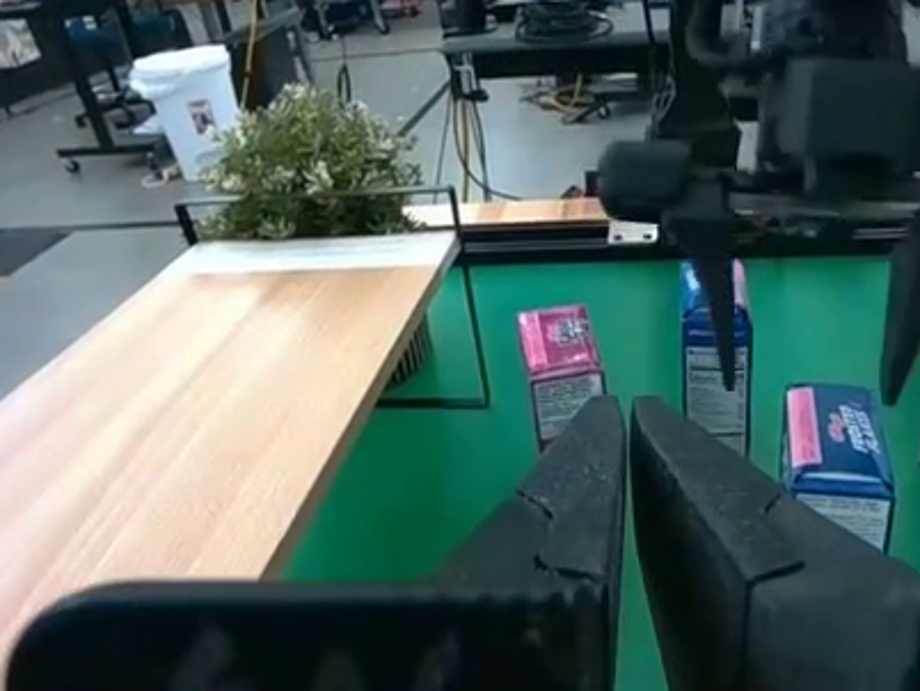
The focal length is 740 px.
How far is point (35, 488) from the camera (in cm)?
31.2
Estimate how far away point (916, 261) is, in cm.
29.8
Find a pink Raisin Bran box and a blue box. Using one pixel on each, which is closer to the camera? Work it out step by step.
Pink Raisin Bran box: pixel (559, 346), depth ≈ 41.3 cm
Blue box: pixel (834, 438), depth ≈ 32.5 cm
Depths: 32.5 < 41.3
Answer: blue box
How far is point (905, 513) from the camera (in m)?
0.44
